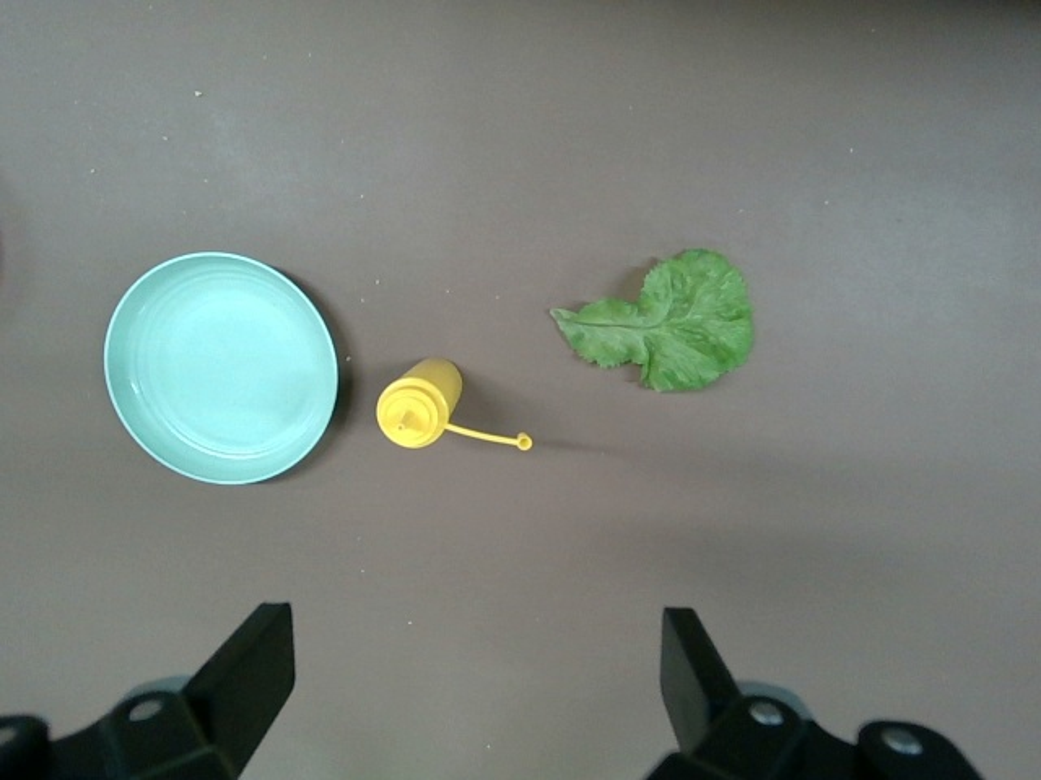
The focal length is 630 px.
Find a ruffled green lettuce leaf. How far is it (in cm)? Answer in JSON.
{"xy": [670, 322], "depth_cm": 52.9}
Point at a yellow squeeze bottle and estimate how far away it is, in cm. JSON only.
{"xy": [418, 402], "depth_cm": 40.6}
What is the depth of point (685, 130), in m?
0.52
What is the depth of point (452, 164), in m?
0.52
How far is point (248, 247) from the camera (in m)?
0.54
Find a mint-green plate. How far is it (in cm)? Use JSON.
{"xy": [222, 368], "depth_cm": 54.7}
